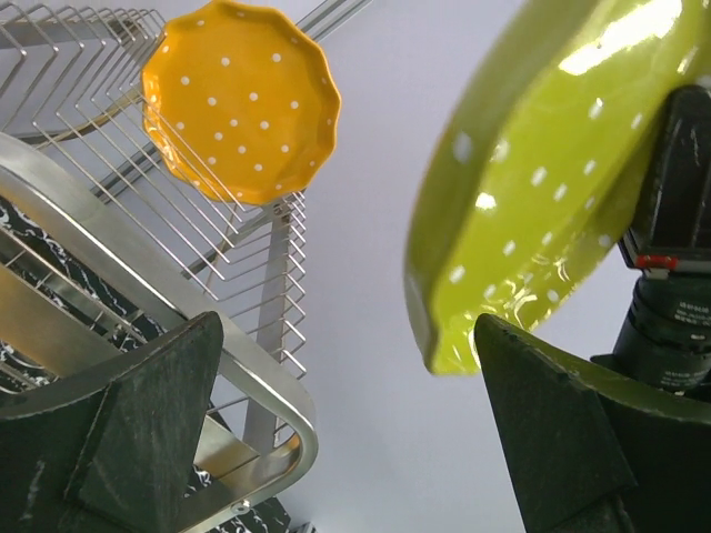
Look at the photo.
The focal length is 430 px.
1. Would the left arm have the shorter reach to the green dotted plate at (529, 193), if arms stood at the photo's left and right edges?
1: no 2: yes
1
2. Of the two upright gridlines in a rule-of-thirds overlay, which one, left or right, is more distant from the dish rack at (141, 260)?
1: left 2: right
2
